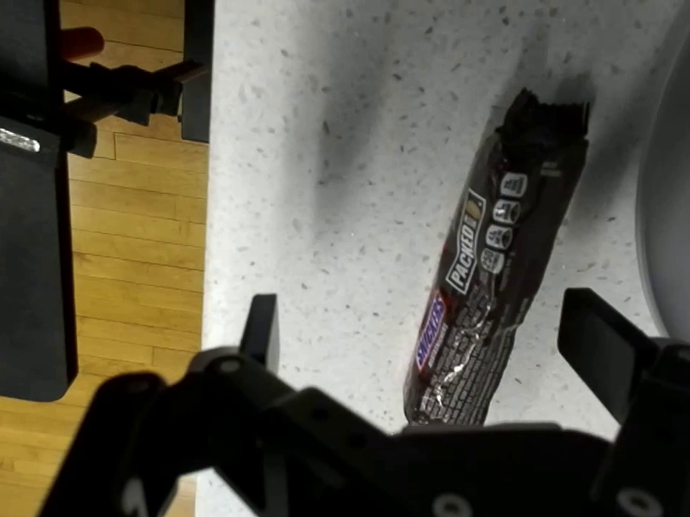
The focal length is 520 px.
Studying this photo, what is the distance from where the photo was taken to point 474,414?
0.202 meters

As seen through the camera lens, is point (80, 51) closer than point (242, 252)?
No

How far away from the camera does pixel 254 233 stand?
199 millimetres

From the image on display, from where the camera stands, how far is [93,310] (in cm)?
125.2

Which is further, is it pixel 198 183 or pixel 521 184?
pixel 198 183

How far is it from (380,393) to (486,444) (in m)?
0.145

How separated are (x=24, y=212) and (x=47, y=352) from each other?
9.5cm

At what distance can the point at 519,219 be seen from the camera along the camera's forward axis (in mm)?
165

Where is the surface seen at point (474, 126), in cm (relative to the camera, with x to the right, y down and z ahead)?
(4.4, -4.5, 18.1)

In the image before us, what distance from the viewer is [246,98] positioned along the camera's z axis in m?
0.177

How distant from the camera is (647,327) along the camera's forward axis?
21.6 centimetres

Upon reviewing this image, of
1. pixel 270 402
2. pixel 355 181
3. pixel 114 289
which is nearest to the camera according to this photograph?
pixel 270 402

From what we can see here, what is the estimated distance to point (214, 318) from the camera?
0.216 meters

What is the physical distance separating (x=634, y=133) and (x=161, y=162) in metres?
1.039

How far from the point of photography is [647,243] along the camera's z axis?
0.598 feet

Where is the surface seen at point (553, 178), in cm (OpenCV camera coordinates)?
(6.4, -2.5, 16.4)

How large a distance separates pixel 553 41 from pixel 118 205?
1114 millimetres

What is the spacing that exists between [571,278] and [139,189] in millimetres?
1064

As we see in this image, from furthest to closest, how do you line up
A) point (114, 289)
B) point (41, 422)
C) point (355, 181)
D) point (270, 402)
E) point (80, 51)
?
point (41, 422) → point (114, 289) → point (80, 51) → point (355, 181) → point (270, 402)

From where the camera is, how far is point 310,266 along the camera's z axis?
205 millimetres

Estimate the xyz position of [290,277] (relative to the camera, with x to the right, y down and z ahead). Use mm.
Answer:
(-22, 8, 208)

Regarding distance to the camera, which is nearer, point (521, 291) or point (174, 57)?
point (521, 291)

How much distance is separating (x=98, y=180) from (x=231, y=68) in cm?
105.9
